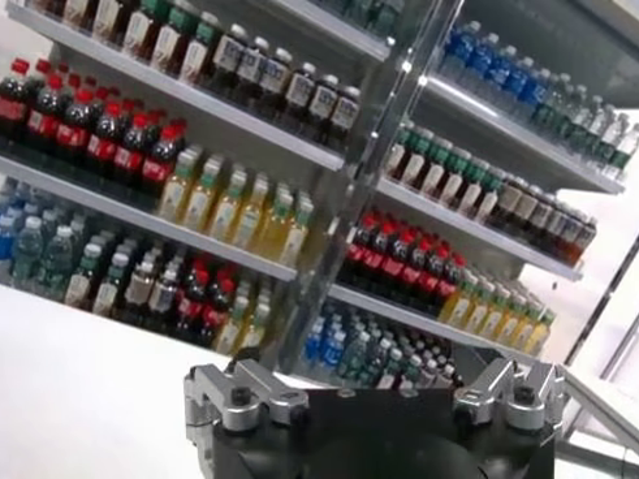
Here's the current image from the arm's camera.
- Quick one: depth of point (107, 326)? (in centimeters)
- about 52.1 cm
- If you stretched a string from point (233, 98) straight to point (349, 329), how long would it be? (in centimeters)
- about 82.4 cm
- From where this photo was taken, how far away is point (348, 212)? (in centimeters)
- about 119.5 cm
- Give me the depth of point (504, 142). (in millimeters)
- about 1533 mm
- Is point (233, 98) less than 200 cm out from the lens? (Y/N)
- Y
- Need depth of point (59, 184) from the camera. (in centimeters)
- about 113.3 cm
